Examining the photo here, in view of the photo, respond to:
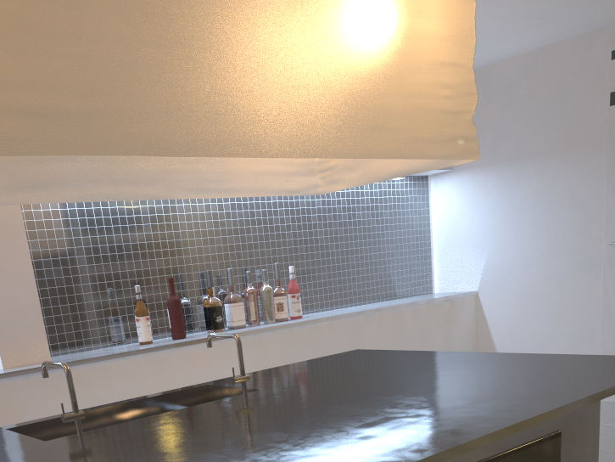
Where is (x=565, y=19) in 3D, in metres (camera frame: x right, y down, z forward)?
(0.79, -0.60, 2.54)

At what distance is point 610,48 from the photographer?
8.69 ft

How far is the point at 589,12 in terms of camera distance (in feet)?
8.18

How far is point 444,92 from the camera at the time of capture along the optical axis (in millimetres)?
1395

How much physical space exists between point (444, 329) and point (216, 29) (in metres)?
2.01

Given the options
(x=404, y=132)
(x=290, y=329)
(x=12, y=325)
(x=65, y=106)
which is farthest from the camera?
(x=290, y=329)

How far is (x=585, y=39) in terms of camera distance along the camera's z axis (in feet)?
8.90

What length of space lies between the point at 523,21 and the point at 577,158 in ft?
1.66

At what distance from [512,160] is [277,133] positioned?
1953mm

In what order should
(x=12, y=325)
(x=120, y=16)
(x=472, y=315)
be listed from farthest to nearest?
(x=472, y=315)
(x=12, y=325)
(x=120, y=16)

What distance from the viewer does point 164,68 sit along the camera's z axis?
1.01 m

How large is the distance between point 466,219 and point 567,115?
51 cm

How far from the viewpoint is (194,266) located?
2.36m

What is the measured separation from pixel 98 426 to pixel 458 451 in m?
0.79

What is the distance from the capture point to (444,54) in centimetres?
140

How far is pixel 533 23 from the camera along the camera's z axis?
2532mm

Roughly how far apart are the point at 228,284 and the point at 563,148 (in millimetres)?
1297

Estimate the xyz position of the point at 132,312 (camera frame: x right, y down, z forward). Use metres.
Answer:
(-0.54, 0.24, 2.19)

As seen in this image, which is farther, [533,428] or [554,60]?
[554,60]

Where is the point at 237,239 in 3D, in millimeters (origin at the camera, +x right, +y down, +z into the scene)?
(-237, 34, 2484)

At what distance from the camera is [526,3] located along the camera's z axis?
2.33 m

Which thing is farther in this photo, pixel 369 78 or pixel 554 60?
pixel 554 60

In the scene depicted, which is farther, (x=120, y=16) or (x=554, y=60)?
(x=554, y=60)
